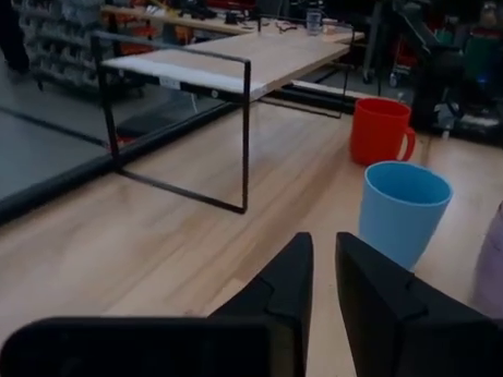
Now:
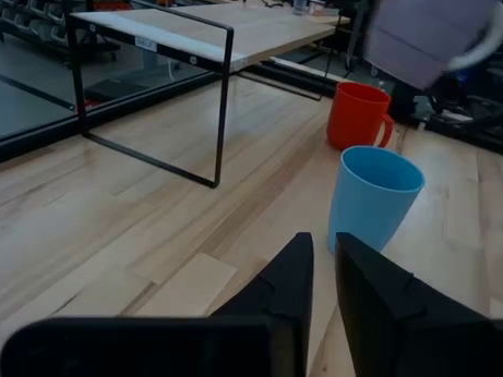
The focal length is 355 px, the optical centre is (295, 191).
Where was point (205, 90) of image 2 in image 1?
[230, 118]
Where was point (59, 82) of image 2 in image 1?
[92, 122]
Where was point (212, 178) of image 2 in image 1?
[240, 204]
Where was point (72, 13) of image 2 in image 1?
[102, 61]
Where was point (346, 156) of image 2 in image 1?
[369, 173]
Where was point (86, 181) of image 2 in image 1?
[122, 216]
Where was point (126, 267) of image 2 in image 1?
[163, 298]
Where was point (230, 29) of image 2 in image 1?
[247, 62]
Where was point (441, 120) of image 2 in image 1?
[465, 127]
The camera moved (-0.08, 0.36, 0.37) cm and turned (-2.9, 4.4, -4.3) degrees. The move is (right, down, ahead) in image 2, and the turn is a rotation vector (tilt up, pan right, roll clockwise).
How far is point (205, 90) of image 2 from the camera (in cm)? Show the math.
In image 1: (230, 118)
Lens distortion: small
Without the rotation = (230, 118) rotated by (2.9, -4.4, 4.3) degrees = (207, 92)
Parallax in x = 207 - 205 = 2 px, too small to triangulate
Depth by eye: about 66.8 cm
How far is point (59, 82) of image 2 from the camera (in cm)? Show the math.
In image 1: (92, 122)
Lens distortion: small
Without the rotation = (92, 122) rotated by (2.9, -4.4, 4.3) degrees = (58, 82)
Parallax in x = 58 - 59 = -1 px, too small to triangulate
Depth by eye: about 253.5 cm
